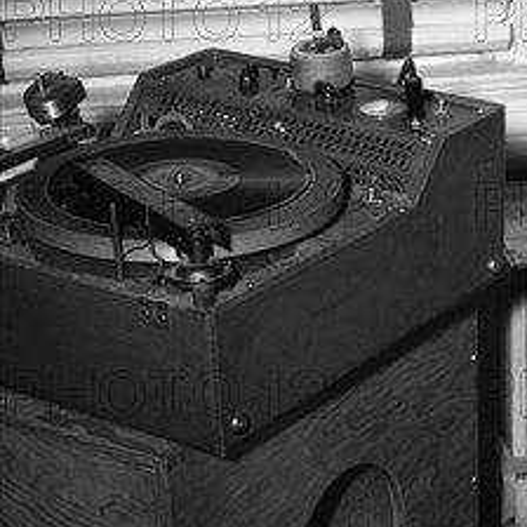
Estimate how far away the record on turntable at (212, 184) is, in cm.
174.0
